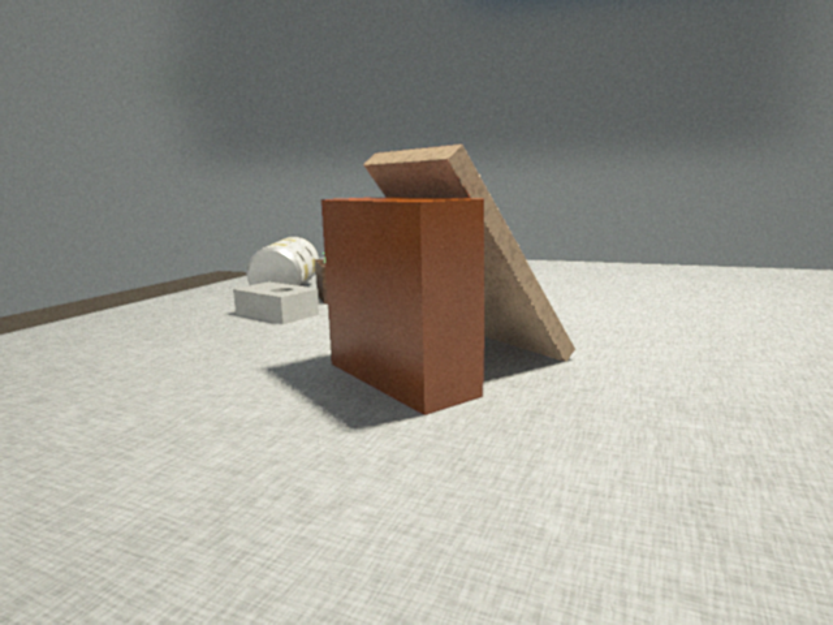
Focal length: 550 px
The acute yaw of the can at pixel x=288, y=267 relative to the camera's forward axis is 0°.
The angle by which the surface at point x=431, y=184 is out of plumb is 37°.
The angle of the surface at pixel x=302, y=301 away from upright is 0°.
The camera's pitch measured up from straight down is 77°.
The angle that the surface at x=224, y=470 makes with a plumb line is 90°.
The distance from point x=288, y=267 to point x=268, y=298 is 96 mm.
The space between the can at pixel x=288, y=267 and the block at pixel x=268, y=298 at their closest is 19 mm.
